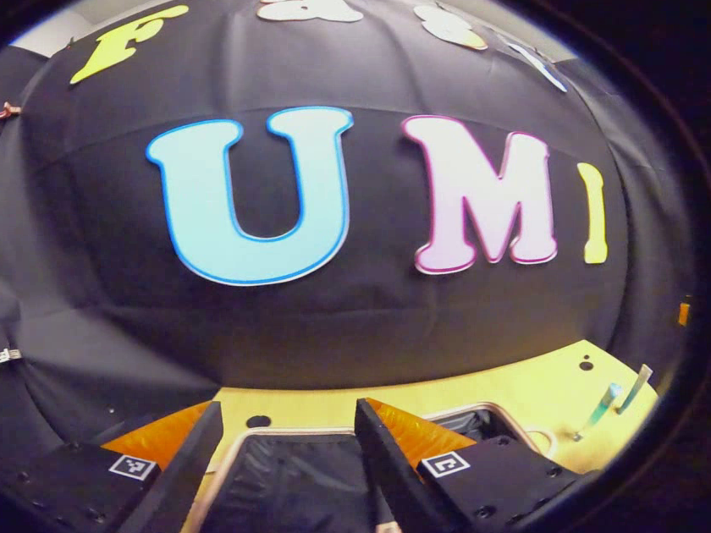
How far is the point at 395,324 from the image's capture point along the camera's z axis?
47.0 cm

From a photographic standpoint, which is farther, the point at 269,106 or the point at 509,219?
the point at 509,219

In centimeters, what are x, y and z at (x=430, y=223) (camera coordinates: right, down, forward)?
(12.3, -7.7, 42.3)

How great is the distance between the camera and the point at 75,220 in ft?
1.032

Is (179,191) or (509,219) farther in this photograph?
(509,219)

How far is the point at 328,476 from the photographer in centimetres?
27.4

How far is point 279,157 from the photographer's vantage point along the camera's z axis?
36.7 centimetres

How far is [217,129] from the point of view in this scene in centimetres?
33.7

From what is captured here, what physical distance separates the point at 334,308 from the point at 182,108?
48.9cm

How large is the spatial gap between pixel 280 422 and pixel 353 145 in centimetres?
59.6

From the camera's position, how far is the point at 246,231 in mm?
376

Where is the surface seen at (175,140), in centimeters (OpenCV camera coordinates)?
(-27.4, -24.6, 32.6)

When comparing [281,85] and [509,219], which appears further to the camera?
[509,219]

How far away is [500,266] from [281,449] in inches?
20.47

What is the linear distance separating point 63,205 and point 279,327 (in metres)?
0.560

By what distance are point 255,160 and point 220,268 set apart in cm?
20.0

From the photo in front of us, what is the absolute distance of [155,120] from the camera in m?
0.323

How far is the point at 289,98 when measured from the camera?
14.17 inches

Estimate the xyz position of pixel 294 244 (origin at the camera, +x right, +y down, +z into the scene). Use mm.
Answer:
(-88, -38, 389)

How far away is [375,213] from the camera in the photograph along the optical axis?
406 mm

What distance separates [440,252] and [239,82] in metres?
0.480
